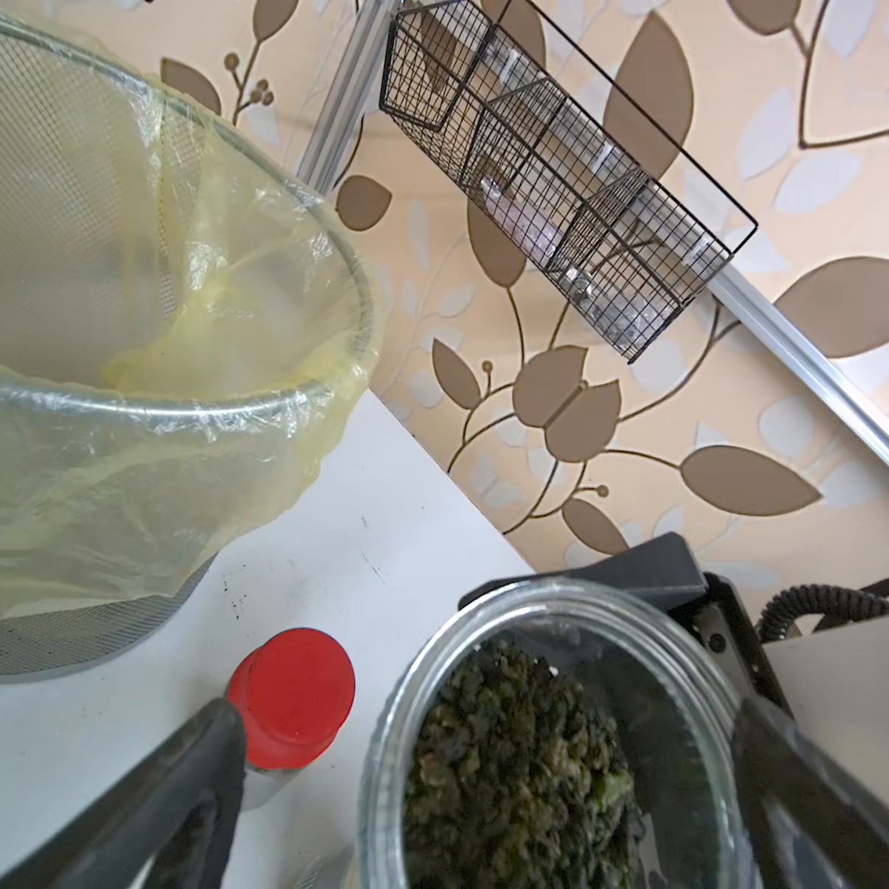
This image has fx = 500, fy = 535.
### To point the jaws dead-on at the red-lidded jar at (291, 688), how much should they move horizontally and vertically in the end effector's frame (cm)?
left by 11.4 centimeters, down by 15.9 centimeters

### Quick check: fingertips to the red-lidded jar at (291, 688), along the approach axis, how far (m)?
0.134 meters

